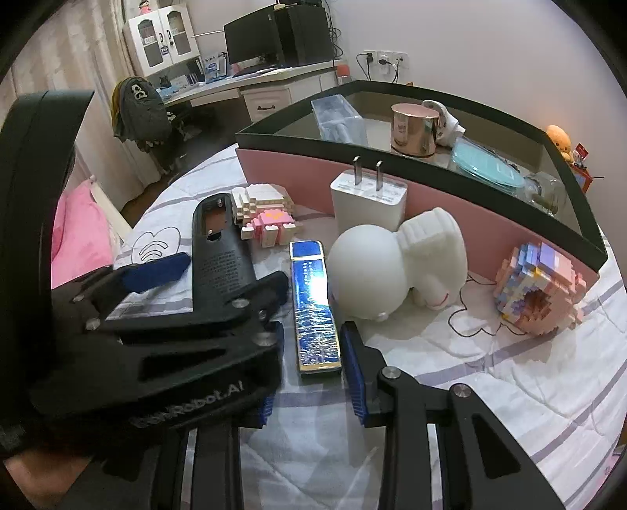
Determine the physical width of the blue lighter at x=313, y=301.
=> 18 mm
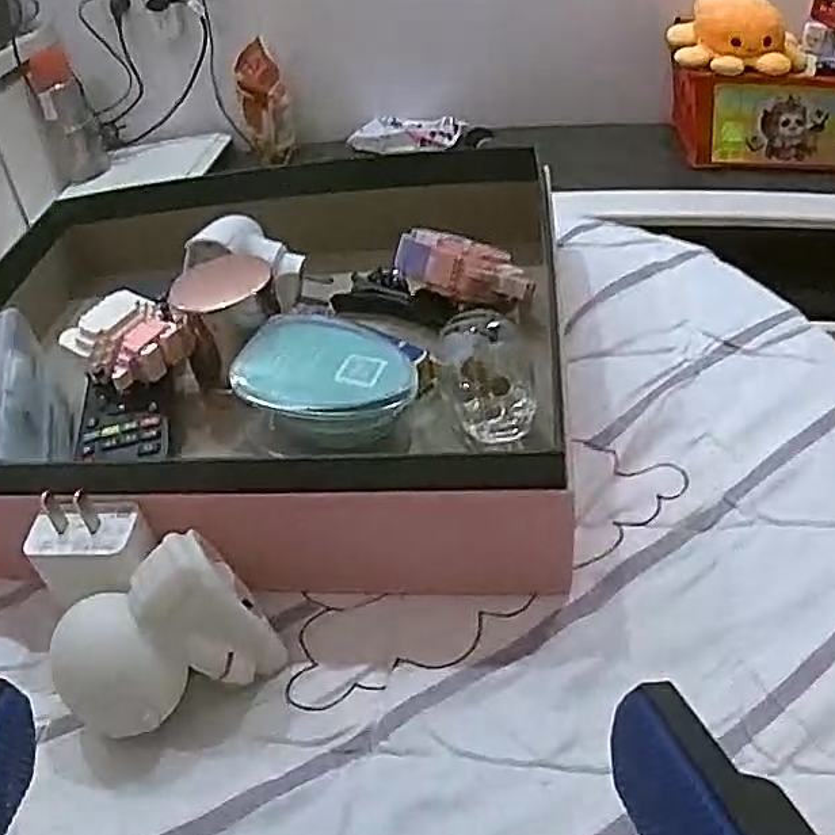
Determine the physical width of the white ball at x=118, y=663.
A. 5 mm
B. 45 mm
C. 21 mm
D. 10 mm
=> B
